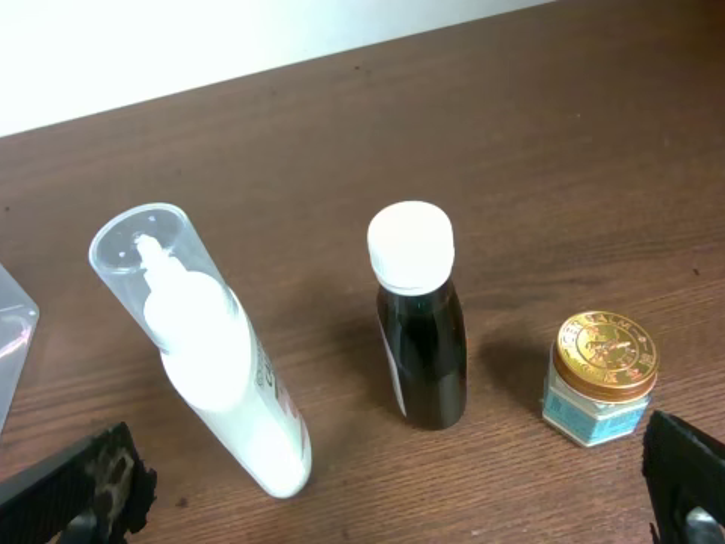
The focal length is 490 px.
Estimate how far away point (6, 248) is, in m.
0.398
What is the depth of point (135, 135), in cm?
50.6
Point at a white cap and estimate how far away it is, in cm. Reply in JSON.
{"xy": [410, 228], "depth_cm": 17.2}
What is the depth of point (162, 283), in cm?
14.4
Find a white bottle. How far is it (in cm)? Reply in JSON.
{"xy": [151, 262], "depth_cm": 14.1}
